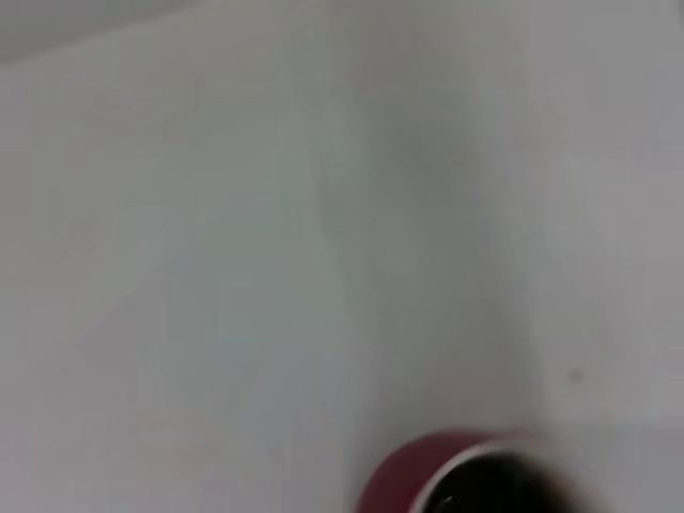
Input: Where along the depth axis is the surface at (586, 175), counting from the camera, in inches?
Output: 14.0 in
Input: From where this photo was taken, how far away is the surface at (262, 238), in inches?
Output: 12.4 in
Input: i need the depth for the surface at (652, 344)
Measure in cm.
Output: 33.2 cm
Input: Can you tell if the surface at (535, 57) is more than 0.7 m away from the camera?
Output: no
